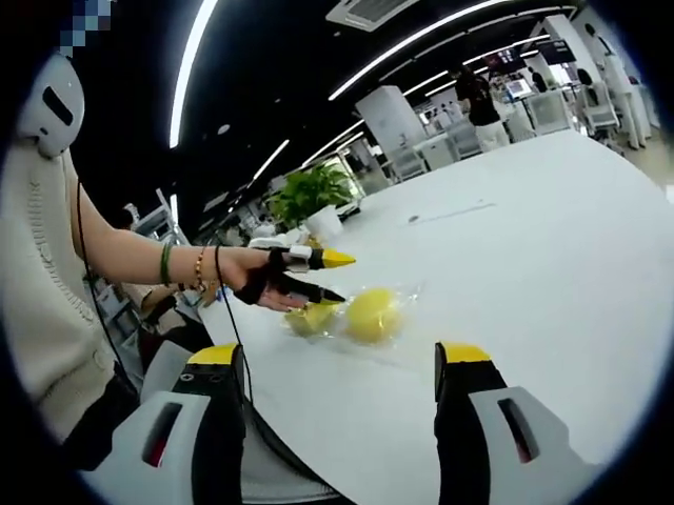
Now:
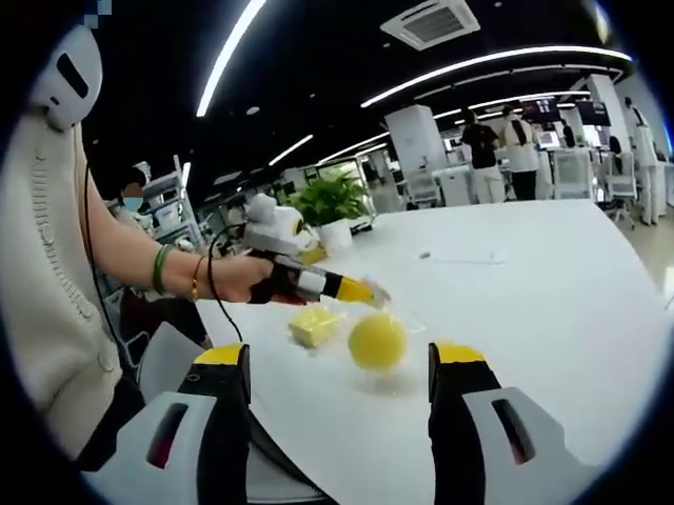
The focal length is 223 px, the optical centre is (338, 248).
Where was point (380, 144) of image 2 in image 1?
[358, 133]
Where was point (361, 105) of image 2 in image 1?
[329, 99]
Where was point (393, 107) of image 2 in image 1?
[361, 94]
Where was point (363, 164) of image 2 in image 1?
[346, 157]
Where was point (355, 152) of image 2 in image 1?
[335, 146]
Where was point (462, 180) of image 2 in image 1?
[444, 147]
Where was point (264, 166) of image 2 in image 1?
[249, 181]
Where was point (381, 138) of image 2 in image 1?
[357, 127]
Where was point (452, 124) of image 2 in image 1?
[423, 97]
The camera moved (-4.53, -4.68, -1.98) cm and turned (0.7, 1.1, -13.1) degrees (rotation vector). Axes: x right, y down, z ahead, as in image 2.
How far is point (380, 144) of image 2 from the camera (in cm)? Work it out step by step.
Same point in image 1: (358, 133)
Lens distortion: too large to triangulate
Estimated depth ≈ 547.4 cm
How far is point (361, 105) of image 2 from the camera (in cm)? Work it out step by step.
Same point in image 1: (329, 99)
Lens distortion: too large to triangulate
Estimated depth ≈ 400.9 cm
